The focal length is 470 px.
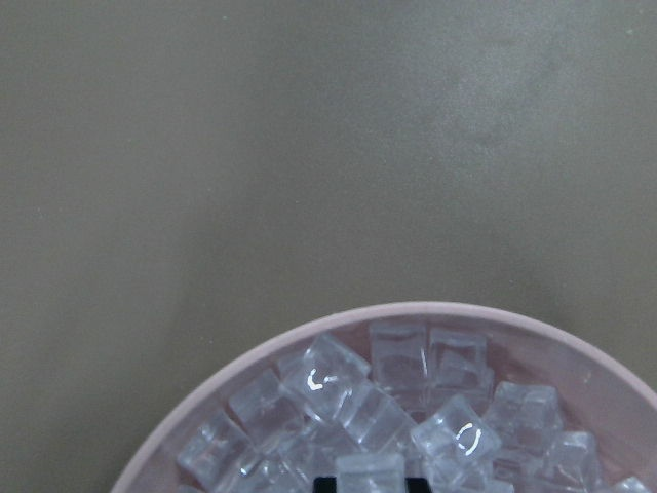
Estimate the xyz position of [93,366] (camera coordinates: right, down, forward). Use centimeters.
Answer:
(-11.3, 5.8, 22.7)

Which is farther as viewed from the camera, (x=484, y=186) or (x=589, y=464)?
(x=484, y=186)

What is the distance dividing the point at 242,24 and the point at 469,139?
0.128 meters

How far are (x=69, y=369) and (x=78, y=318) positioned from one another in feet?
0.079

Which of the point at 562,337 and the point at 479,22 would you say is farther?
the point at 479,22

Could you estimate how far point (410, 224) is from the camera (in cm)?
23.8

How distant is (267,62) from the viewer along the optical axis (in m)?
0.237

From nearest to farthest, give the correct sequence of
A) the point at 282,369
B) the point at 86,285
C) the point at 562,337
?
the point at 562,337
the point at 282,369
the point at 86,285

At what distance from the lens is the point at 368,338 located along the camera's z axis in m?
0.167

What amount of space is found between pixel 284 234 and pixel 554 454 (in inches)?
5.75

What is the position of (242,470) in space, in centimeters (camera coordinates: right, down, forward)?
(-3.2, 8.4, 17.5)

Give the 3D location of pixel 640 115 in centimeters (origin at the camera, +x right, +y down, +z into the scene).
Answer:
(16.3, -6.8, 24.8)

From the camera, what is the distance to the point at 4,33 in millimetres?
230

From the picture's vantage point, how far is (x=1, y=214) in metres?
0.227

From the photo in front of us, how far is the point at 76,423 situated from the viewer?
0.225 meters

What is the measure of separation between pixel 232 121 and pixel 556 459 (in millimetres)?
201

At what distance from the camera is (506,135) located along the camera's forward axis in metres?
0.243

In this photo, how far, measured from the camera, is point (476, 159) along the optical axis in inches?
9.51

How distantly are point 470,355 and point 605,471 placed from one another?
2.58 inches

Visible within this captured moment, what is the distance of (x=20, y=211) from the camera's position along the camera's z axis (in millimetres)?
228

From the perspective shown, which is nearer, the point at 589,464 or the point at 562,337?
the point at 562,337

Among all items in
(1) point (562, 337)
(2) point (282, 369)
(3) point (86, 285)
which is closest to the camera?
(1) point (562, 337)

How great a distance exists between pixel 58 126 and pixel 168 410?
0.147 m
